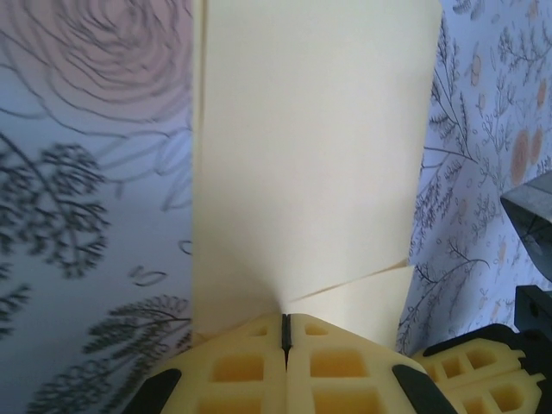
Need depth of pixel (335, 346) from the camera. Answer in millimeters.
71mm
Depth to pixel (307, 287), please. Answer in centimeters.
10cm
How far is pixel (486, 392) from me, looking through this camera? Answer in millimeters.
123mm
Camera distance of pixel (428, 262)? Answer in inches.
6in
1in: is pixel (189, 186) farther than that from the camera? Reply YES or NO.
YES
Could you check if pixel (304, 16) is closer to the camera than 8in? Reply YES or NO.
YES
